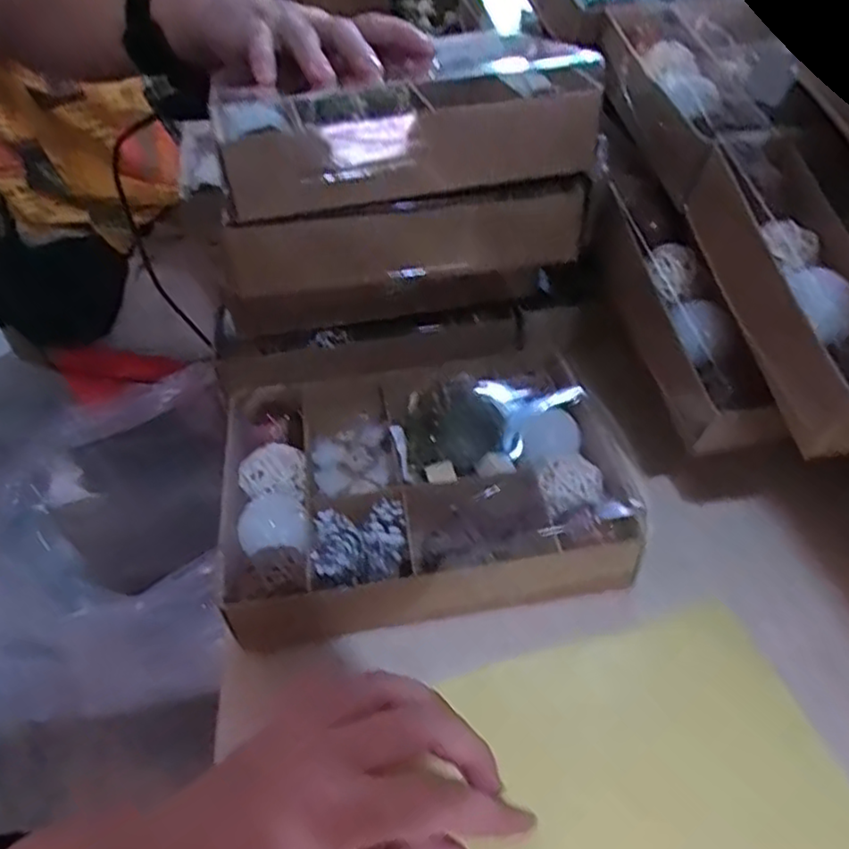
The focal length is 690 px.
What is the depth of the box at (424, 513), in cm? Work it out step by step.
Opposite edges: (220, 548), (638, 473)
Real span ≈ 24.5 cm
Apparent span = sqrt((638 - 220)^2 + (548 - 473)^2) = 425 px
Depth = focal length * real span / apparent span = 690 * 24.5 / 425 = 39.8 cm
